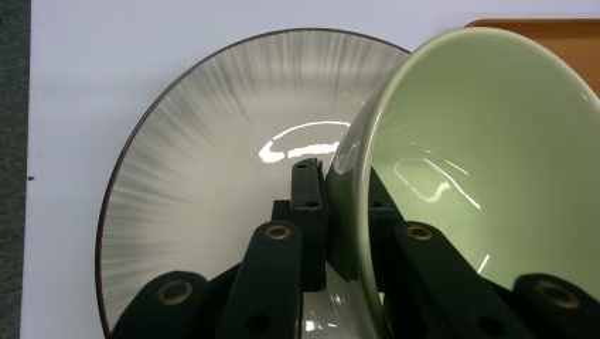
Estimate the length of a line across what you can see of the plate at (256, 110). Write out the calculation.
Real size ≈ 13.8 cm
Opposite edges: (98, 287), (338, 31)
Size in pixels = √((338 − 98)² + (287 − 31)²) = 351 px
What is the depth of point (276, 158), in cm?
14.6
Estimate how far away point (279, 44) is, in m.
0.137
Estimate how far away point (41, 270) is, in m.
0.121
